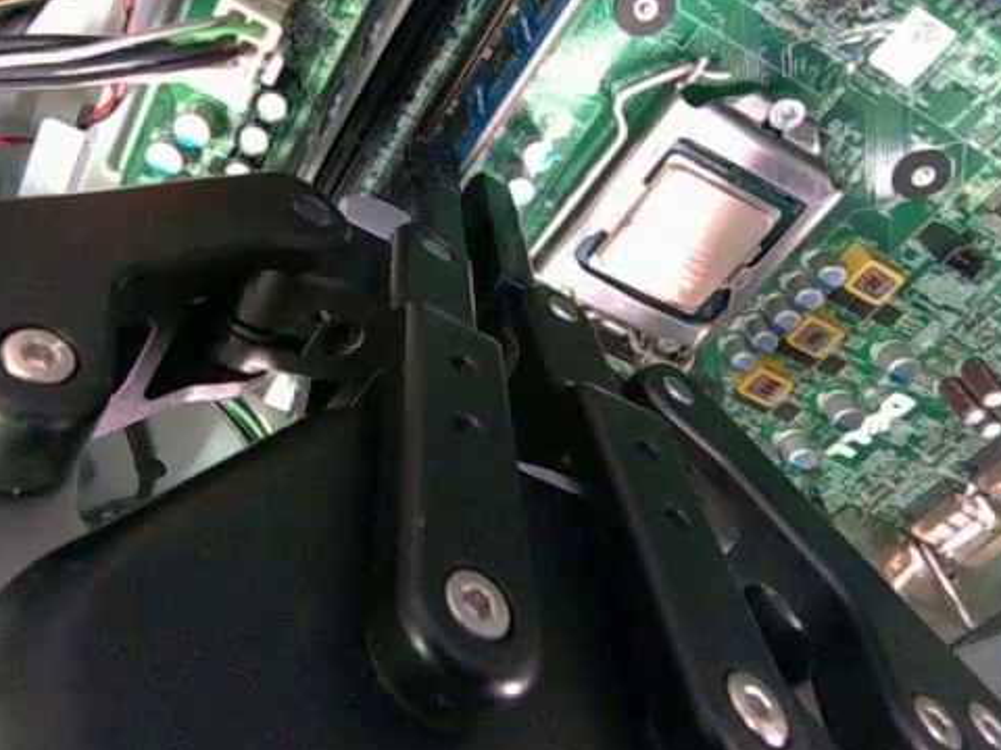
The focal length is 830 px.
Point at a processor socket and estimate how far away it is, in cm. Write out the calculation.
Location: (693, 230)
Edges: (647, 294), (722, 182)
Size in the image = √((722 - 647)² + (294 - 182)²) = 135 px
True size ≈ 3.2 cm
Depth = focal length · true size / size in the image = 830 · 3.2 / 135 = 19.7 cm
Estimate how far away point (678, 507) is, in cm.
8.9
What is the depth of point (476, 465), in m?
0.081
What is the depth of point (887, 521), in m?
0.239
